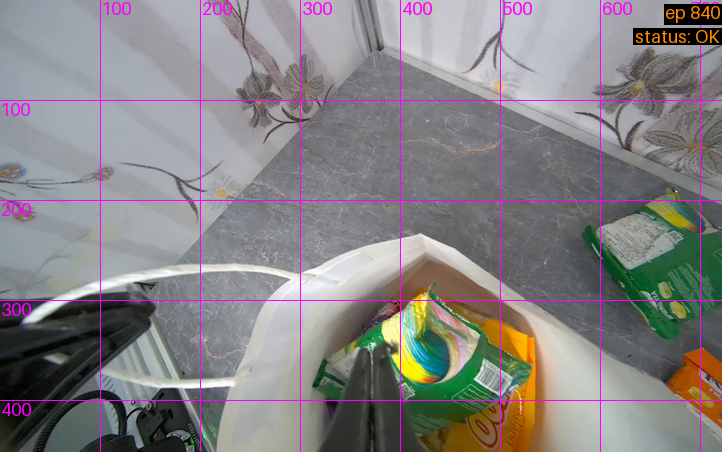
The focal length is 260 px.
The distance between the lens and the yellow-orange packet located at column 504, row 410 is 9.0 in.
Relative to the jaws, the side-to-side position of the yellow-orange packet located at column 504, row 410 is 4.8 in right.
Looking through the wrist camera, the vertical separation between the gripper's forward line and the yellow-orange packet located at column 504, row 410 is 6.3 in down.
